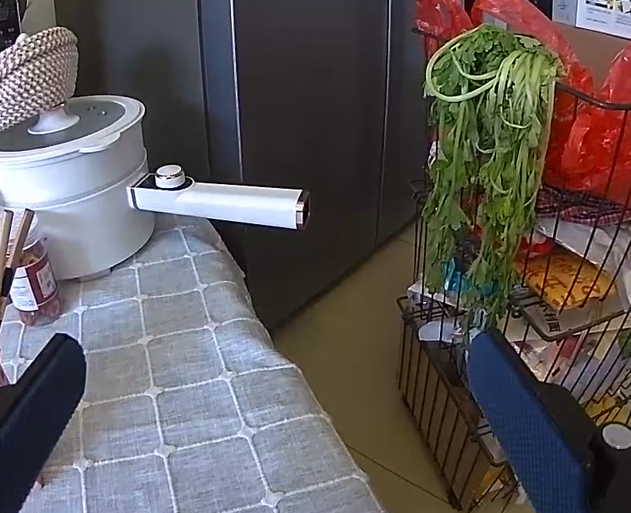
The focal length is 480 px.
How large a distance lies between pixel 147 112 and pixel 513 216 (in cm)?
65.7

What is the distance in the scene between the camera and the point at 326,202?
2.904ft

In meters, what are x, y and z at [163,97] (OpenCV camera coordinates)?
(-0.247, -0.258, 0.717)

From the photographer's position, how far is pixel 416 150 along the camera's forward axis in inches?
44.59

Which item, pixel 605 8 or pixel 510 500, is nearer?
pixel 510 500

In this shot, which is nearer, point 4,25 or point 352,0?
point 4,25

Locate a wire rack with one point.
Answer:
(579, 283)

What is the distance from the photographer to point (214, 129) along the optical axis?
2.200ft

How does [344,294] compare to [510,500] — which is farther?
[344,294]

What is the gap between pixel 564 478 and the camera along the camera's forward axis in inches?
2.74

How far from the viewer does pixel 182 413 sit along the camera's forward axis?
15.58 inches

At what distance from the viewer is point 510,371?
96 mm

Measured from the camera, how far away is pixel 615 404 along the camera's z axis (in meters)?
0.503

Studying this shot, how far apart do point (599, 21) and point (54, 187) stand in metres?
0.968

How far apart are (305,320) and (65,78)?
2.153ft

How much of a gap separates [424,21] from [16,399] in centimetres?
51.5

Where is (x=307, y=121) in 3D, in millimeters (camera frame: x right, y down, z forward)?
(-12, -220, 753)

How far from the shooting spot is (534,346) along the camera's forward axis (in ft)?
1.419
